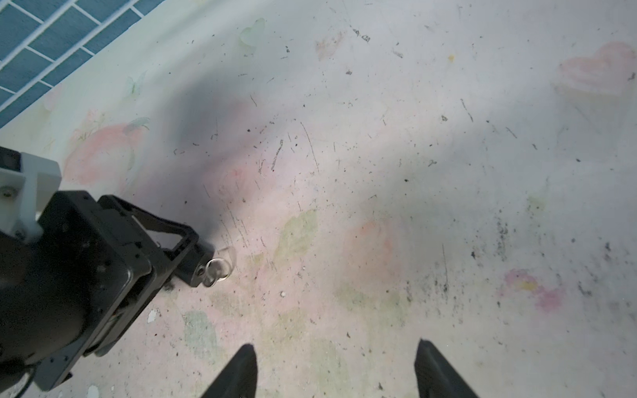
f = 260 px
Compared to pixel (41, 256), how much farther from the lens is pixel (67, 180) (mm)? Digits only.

250

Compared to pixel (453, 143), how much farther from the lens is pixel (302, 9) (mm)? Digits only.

94

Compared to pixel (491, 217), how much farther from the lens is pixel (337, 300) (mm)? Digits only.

29

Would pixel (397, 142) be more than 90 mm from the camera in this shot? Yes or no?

Yes

